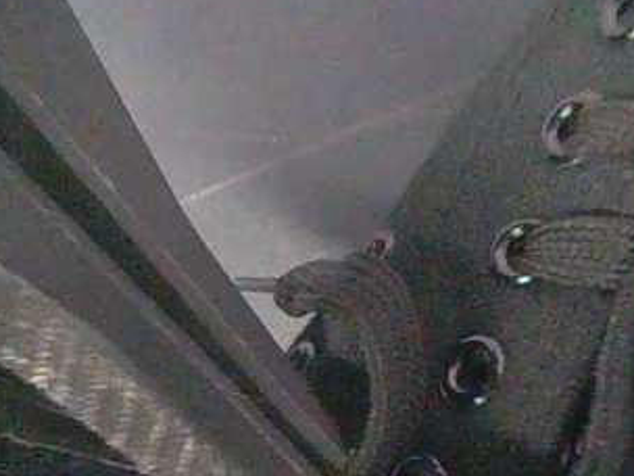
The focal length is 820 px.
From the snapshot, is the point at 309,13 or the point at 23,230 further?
the point at 309,13

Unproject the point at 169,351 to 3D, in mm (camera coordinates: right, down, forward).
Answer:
(-14, 11, 81)

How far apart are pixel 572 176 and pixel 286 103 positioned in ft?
0.33

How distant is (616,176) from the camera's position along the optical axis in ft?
0.31

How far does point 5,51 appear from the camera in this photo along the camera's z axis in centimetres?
9.0

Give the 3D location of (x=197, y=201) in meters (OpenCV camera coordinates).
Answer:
(-0.029, -0.009, 0.202)

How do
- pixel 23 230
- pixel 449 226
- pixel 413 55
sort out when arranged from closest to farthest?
pixel 23 230, pixel 449 226, pixel 413 55

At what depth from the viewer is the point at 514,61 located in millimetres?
117

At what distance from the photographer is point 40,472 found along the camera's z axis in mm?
91

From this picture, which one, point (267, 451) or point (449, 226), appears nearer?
point (267, 451)

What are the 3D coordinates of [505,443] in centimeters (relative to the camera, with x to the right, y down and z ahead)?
(2.1, 2.3, 8.9)

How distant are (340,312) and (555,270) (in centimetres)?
2.8

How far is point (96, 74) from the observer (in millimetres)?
100

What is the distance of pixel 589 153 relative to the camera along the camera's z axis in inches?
3.88

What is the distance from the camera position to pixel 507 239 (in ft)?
0.34

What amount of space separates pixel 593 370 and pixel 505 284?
17 mm

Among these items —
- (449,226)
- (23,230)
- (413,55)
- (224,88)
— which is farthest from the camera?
(224,88)

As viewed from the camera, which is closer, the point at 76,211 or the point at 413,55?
the point at 76,211

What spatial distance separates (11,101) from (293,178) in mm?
101

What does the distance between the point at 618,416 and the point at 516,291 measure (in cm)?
2.1

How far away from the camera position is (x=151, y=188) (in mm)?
93

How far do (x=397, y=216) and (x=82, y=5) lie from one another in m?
0.16

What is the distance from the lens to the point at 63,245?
0.260 feet
